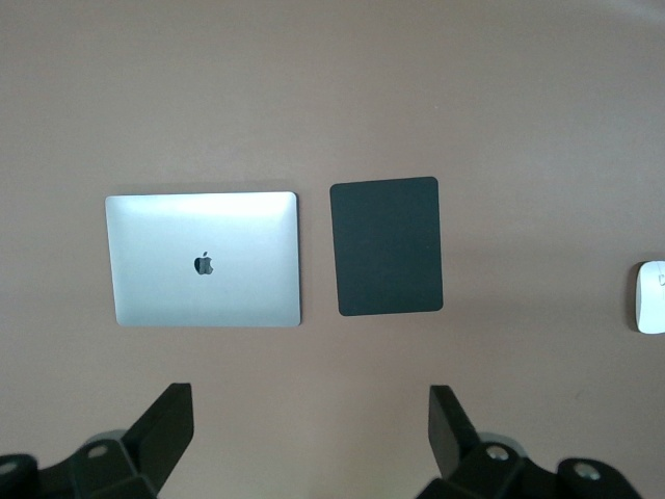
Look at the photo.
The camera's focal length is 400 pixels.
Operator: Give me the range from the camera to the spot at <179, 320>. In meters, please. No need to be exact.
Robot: 0.65 m
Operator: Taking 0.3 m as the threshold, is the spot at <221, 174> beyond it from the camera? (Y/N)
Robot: Y
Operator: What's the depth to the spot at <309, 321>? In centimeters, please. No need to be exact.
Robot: 65 cm
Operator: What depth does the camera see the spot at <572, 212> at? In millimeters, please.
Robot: 607 mm
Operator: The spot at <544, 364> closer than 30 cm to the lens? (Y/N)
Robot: N
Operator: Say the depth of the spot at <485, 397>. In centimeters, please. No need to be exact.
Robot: 65 cm
